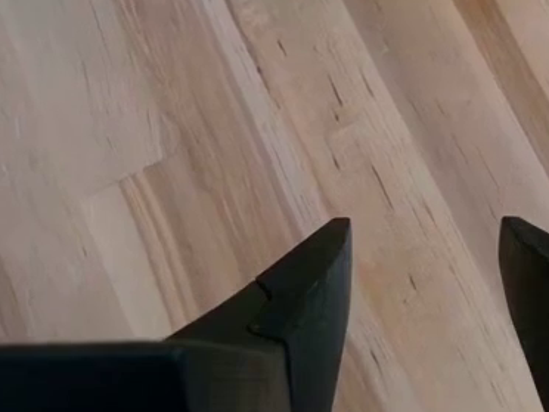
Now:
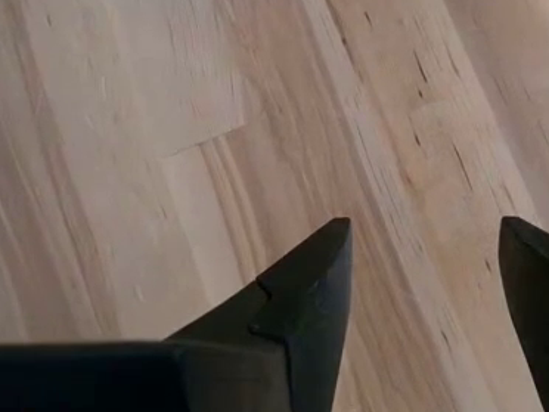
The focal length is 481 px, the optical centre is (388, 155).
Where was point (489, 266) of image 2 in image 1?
[413, 282]
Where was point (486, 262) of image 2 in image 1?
[410, 278]
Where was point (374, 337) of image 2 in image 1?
hidden
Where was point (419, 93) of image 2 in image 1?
[336, 117]
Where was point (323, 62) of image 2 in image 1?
[240, 92]
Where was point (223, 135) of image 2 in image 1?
[142, 170]
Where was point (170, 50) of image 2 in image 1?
[85, 90]
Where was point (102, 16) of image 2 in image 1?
[14, 60]
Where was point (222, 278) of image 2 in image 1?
[147, 313]
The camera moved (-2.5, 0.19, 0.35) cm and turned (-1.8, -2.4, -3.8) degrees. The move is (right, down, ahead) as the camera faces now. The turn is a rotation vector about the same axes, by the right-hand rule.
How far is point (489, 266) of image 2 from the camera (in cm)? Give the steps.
Match in image 1: (413, 282)
Lens distortion: small
Corrected for the turn = (413, 282) rotated by (1.8, 2.4, 3.8) degrees = (425, 268)
Disparity in x = 425 − 489 = -64 px
Pixels from centre = 425 − 388 = 37 px
Depth = (focal length × move right − pixels from centre × move ahead) / disparity = (481 × (-2.5) − 37 × 0.35) / (-64) = (-1202.5 − 12.95) / (-64) = -1215.45 / (-64) = 19.0 cm
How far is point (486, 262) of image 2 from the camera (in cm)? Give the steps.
Match in image 1: (410, 278)
Lens distortion: small
Corrected for the turn = (410, 278) rotated by (1.8, 2.4, 3.8) degrees = (422, 264)
Disparity in x = 422 − 486 = -64 px
Pixels from centre = 422 − 388 = 34 px
Depth = (focal length × move right − pixels from centre × move ahead) / disparity = (481 × (-2.5) − 34 × 0.35) / (-64) = (-1202.5 − 11.9) / (-64) = -1214.4 / (-64) = 19.0 cm
